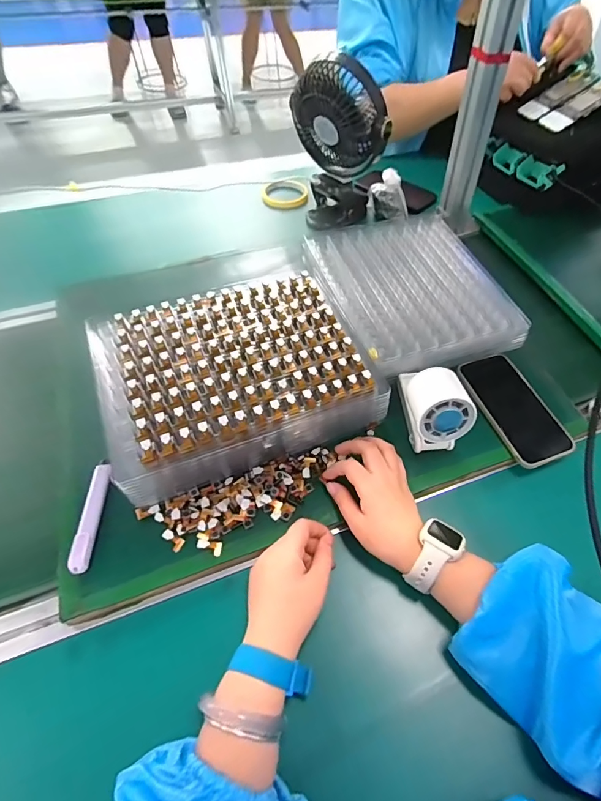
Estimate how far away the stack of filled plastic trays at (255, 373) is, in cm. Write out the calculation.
Edges: (111, 478), (388, 386)
True size ≈ 33.6 cm
Apparent size = √((388 − 111)² + (478 − 386)²) = 292 px
Focal length ≈ 420 px
Depth = focal length × true size ÷ apparent size = 420 × 33.6 ÷ 292 = 48.3 cm
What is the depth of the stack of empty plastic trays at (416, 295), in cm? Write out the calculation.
Edges: (304, 239), (526, 339)
True size ≈ 35.4 cm
Apparent size = √((526 − 304)² + (339 − 239)²) = 243 px
Depth = focal length × true size ÷ apparent size = 420 × 35.4 ÷ 243 = 61.2 cm
